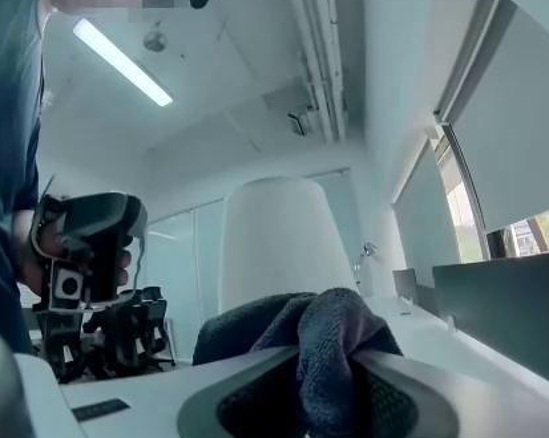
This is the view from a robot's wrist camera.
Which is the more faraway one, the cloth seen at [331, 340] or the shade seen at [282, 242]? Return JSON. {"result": "shade"}
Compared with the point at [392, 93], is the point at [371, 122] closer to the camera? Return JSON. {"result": false}
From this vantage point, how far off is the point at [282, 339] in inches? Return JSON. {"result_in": 4}
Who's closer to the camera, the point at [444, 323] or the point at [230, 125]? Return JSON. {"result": "point at [444, 323]"}
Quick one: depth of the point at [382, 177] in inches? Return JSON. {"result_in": 76}
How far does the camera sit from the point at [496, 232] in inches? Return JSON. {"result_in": 23}
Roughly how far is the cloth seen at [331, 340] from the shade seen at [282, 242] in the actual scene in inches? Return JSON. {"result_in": 4}
